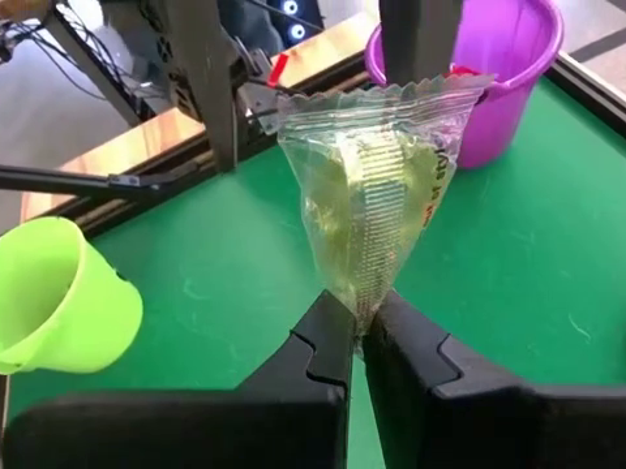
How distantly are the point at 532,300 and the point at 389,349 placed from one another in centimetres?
34.3

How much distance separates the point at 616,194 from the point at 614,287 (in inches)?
3.83

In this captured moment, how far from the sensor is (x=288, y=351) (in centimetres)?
6.9

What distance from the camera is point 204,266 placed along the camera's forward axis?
1.616 feet

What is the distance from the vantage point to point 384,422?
8.3 centimetres

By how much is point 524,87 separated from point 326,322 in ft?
1.136

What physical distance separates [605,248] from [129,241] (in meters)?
0.529

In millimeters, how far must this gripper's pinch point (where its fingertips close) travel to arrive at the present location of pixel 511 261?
328

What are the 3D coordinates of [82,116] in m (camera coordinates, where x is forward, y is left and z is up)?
(2.320, 1.246, 0.640)

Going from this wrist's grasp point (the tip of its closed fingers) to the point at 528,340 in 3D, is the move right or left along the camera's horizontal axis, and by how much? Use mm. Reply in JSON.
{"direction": "right", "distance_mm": 167}

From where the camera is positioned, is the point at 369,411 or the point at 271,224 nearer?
the point at 369,411

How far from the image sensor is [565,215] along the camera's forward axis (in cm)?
39.5

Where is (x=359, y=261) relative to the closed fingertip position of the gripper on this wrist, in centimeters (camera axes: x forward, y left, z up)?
(-1.8, 0.4, 1.2)

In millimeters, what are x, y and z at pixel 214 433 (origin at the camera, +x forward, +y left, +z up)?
(35, 8, -16)

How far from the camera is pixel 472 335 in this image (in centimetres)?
36.4

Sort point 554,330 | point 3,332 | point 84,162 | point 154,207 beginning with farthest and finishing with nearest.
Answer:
point 84,162 → point 154,207 → point 3,332 → point 554,330

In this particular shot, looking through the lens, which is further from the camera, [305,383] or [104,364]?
[104,364]

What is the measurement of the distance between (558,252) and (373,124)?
0.364 meters

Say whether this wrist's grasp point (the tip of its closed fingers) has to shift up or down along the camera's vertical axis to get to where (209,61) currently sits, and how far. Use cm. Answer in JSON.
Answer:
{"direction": "up", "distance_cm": 5.8}

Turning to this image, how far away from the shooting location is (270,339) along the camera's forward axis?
0.420 m

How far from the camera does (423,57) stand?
0.101 meters

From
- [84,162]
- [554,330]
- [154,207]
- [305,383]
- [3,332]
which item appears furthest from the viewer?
[84,162]

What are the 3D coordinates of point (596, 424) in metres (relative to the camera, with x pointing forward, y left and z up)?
(0.035, -0.024, -0.016)

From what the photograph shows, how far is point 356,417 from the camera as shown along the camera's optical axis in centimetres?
35.8

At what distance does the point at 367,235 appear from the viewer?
0.293 feet

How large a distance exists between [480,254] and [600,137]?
184 mm

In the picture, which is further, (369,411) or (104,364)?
(104,364)
